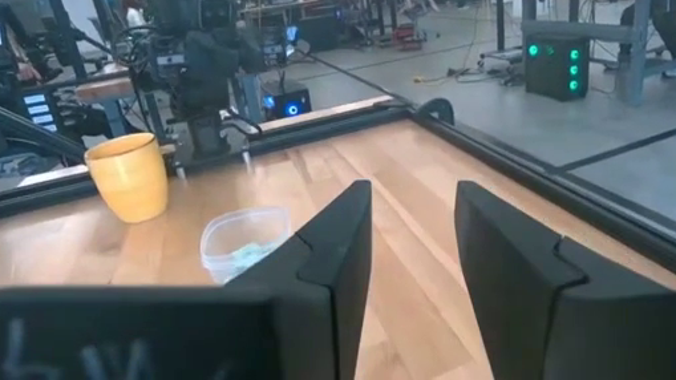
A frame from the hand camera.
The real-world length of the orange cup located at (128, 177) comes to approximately 12.4 centimeters.
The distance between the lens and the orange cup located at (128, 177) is 54.4 centimeters.
